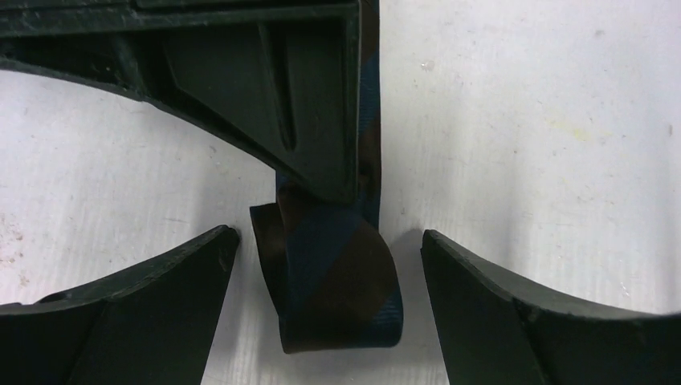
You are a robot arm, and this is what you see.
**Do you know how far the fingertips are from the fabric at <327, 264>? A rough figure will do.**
3 cm, roughly.

